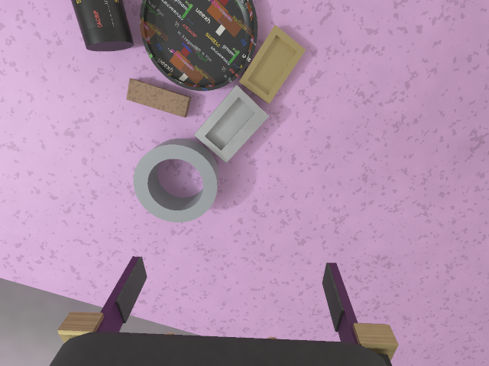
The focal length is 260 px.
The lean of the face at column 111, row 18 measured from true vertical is 48 degrees.
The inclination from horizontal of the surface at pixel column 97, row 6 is 17 degrees.
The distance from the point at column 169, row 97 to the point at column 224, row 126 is 8.2 cm.
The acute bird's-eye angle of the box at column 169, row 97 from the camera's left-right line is 17 degrees.
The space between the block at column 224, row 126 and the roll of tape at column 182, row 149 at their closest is 0.9 cm.
